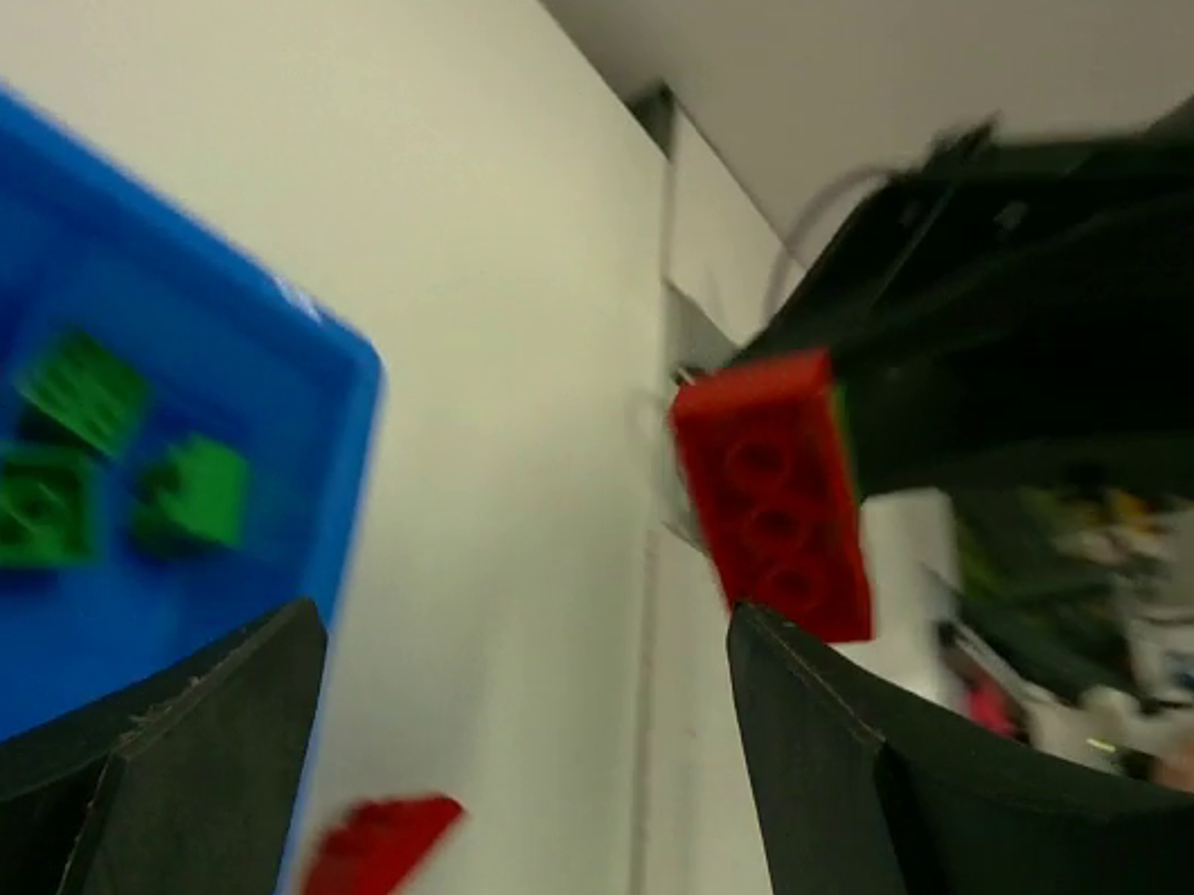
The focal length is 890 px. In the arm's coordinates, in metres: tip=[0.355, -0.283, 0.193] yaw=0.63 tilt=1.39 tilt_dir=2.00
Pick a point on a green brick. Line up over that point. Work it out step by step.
Green brick: pixel (34, 512)
Going straight down, the gripper lands at: (90, 751)
Offset right in the image ~ -0.035 m
Offset up in the image ~ 0.060 m
Image right, in the arm's axes = (cos(yaw), sin(yaw)) = (cos(0.63), sin(0.63)) = (0.808, 0.589)
Image up, in the arm's axes = (-sin(yaw), cos(yaw)) = (-0.589, 0.808)
Move = offset right * image right + offset up * image up = -0.035 * (0.808, 0.589) + 0.060 * (-0.589, 0.808) = (-0.064, 0.028) m
Target = tip + move = (0.355, -0.283) + (-0.064, 0.028) = (0.291, -0.255) m
Length of the move = sqrt((-0.064)**2 + 0.028**2) = 0.070 m
Already lined up (within 0.02 m)? 0.070 >= 0.02, so no
